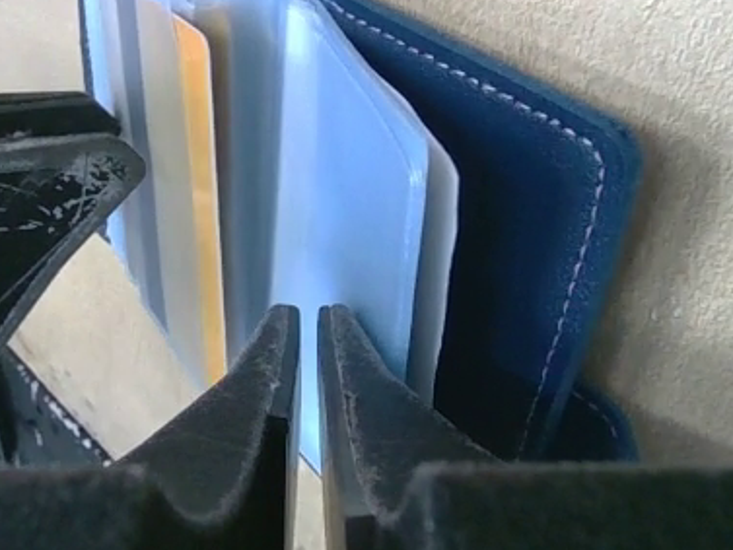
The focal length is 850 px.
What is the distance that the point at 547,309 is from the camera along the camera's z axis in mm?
123

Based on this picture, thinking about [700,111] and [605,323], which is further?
[605,323]

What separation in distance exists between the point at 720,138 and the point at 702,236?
13 millimetres

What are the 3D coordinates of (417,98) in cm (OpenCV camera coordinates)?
(0.8, -2.7, 13.0)

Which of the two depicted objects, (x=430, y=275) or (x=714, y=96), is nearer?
(x=714, y=96)

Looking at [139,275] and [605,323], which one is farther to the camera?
[139,275]

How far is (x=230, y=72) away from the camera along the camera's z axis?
154 millimetres

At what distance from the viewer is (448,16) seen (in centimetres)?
12.6

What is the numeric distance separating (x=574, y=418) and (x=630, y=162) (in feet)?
0.142

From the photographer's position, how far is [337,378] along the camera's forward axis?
0.108m

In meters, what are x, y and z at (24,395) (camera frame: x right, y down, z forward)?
(-0.158, 0.056, 0.384)

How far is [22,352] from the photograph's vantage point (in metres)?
0.380

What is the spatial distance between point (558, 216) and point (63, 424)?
0.294 metres

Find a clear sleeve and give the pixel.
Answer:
(356, 191)

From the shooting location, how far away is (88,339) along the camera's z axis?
0.992 ft

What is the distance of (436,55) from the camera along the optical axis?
0.124 metres

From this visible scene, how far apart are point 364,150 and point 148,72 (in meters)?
0.067

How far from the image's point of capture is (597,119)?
0.357 feet
